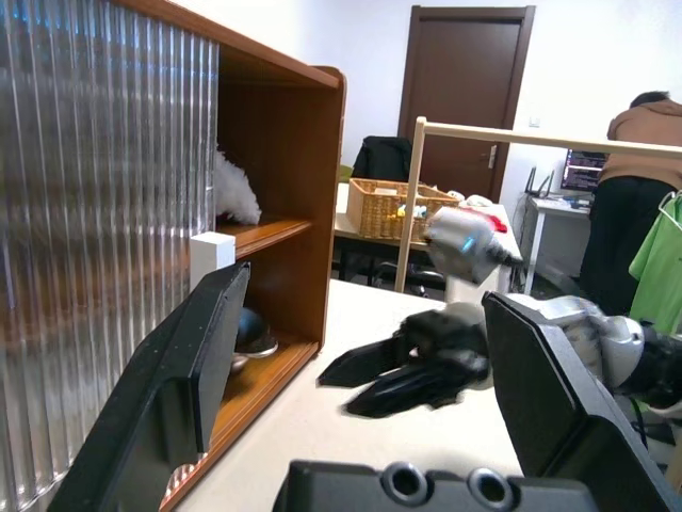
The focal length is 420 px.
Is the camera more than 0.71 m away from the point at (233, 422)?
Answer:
No.
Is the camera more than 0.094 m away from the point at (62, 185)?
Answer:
Yes.
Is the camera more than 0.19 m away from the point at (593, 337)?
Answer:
Yes.
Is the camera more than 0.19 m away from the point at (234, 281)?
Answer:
No.
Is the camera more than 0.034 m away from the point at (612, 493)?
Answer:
Yes.
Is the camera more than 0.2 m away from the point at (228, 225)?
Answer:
Yes.
